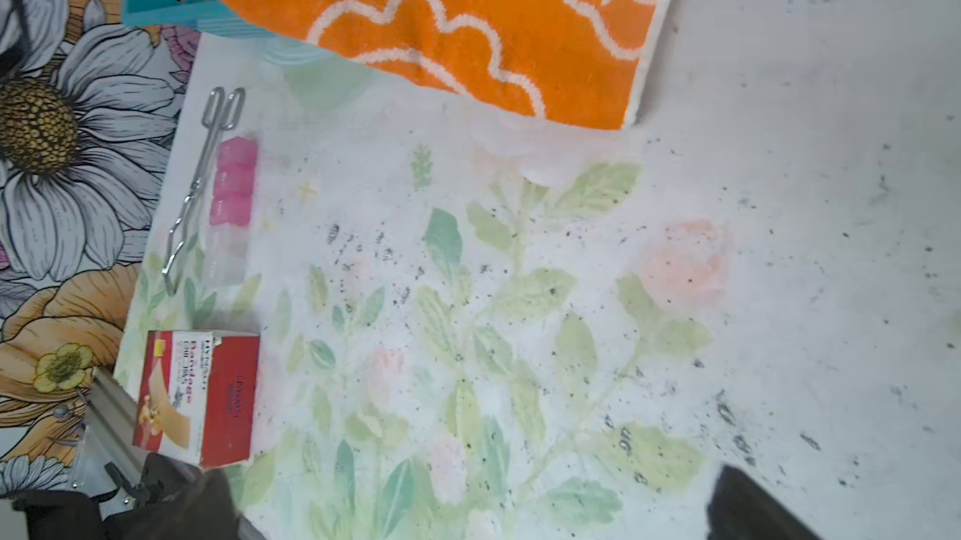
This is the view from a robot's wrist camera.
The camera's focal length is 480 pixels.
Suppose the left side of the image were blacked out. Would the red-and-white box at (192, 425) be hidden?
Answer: yes
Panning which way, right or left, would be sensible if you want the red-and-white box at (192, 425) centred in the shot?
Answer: left
